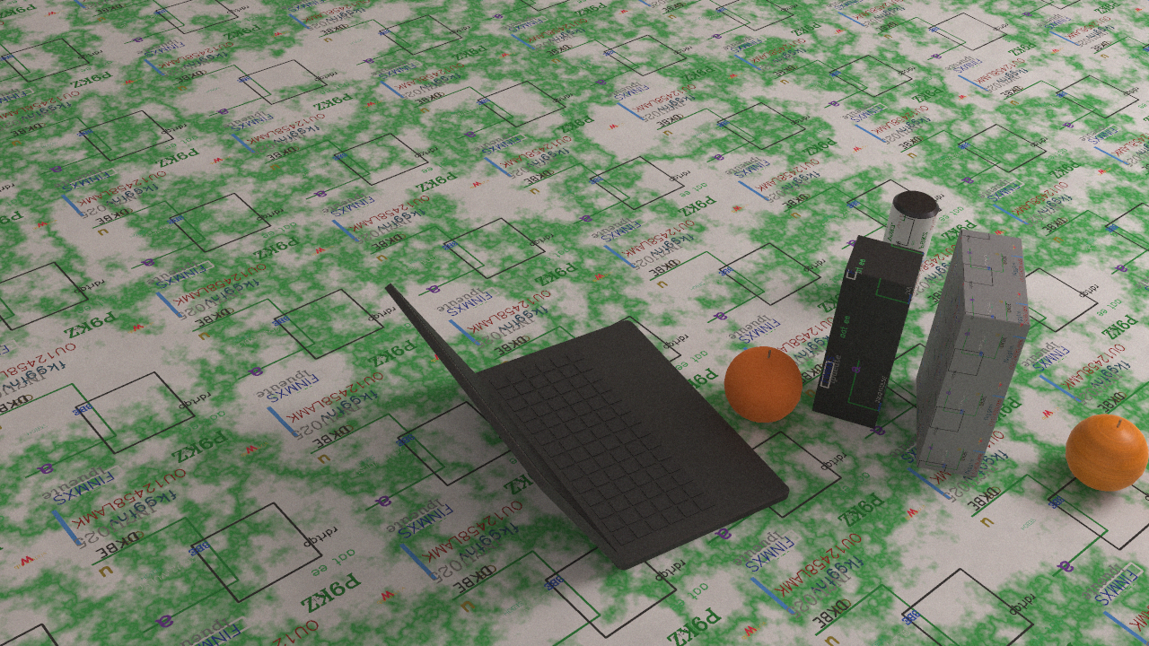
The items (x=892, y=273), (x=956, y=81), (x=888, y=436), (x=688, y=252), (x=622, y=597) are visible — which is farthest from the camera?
(x=956, y=81)

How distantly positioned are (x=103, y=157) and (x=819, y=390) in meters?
0.962

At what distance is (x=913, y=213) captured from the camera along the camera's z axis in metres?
1.604

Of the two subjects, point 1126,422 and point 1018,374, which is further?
point 1018,374

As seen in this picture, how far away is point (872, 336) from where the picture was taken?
1448 mm

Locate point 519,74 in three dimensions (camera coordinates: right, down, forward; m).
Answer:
(-0.080, -0.360, 2.044)

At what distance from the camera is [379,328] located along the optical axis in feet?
5.236

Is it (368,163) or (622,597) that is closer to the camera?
(622,597)

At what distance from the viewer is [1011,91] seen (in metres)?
2.096

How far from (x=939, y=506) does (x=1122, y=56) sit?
108.1cm

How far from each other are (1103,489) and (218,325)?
3.167 ft

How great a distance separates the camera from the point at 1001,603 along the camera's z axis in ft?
4.425

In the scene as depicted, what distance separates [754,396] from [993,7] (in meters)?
1.131

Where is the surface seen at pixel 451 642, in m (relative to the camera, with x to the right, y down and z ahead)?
(-0.111, 0.288, 1.273)

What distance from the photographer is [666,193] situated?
183.7cm

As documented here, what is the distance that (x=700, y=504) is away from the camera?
4.606 ft

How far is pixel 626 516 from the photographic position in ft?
4.546
